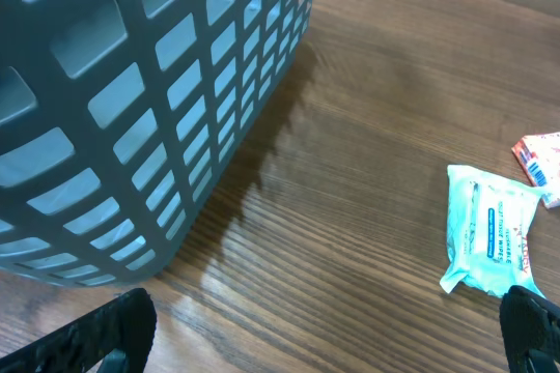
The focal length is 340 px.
Q: Is the grey lattice basket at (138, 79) left or right of the gripper, and by how much?
(A) left 7 cm
(B) right 7 cm
A: A
Q: find the forward offset of the grey lattice basket from the fingertips along the approach axis
(A) 6 cm
(B) 10 cm
(C) 18 cm
A: A
Q: How far above or below the gripper's pointing line does the grey lattice basket sit in the in-hand camera?
(A) down 5 cm
(B) up 5 cm
A: B
